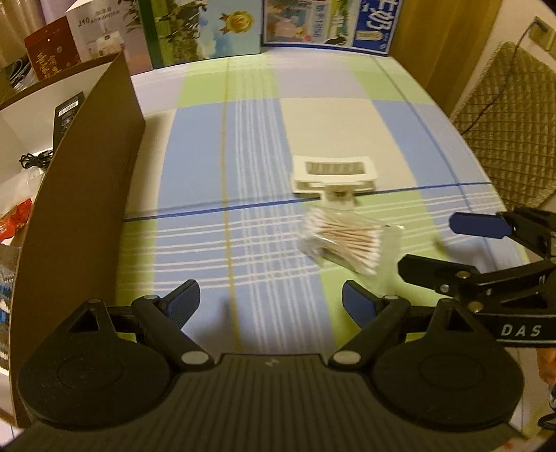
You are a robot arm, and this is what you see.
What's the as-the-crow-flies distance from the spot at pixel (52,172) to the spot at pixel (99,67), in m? Around 0.185 metres.
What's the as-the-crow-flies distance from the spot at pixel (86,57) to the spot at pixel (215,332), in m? Around 0.499 metres.
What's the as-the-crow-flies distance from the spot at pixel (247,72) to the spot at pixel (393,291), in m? Around 0.379 metres.
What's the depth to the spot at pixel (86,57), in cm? About 30.8 centimetres from the camera.
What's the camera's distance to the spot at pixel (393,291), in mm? 211 millimetres or so.
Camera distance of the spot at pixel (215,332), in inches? Close to 7.5 inches.
